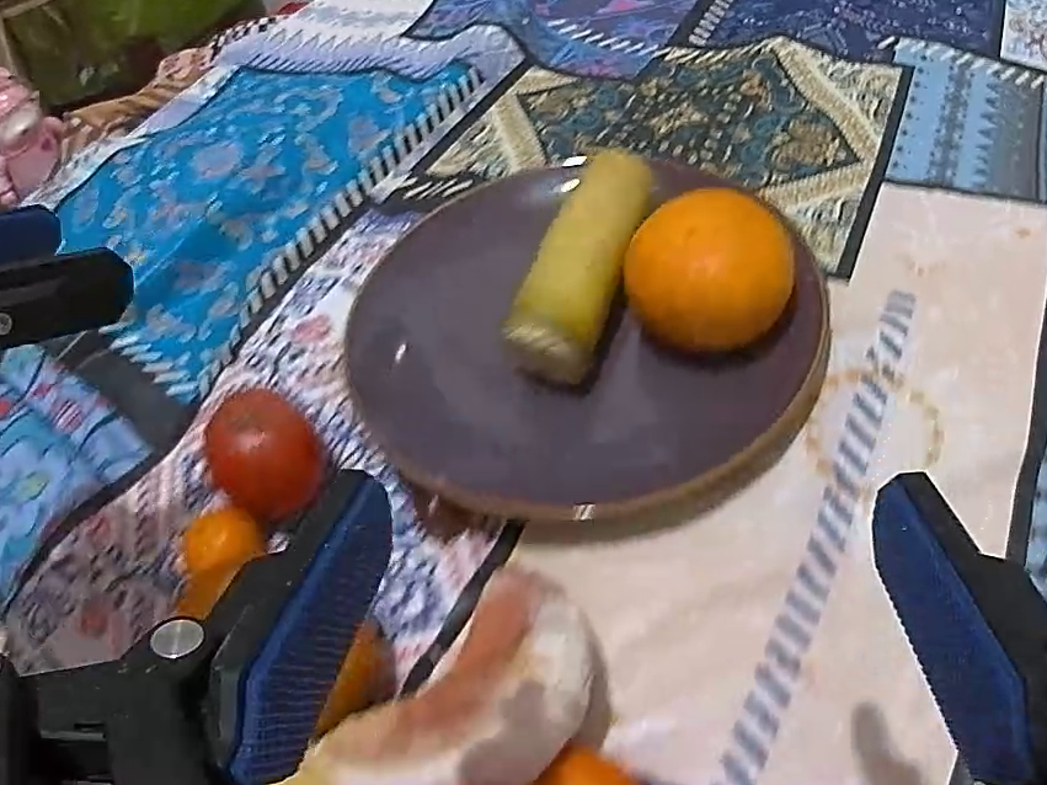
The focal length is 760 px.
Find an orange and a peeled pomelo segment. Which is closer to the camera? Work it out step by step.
Orange: pixel (708, 270), depth ≈ 26.9 cm
Peeled pomelo segment: pixel (420, 769), depth ≈ 14.6 cm
Comparison: 14.6 < 26.9
Answer: peeled pomelo segment
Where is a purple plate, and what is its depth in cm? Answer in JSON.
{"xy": [660, 425], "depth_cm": 27.2}
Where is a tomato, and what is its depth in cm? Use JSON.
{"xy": [263, 453], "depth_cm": 24.4}
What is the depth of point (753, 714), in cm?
20.2
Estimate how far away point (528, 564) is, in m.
0.245
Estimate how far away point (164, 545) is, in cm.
25.6
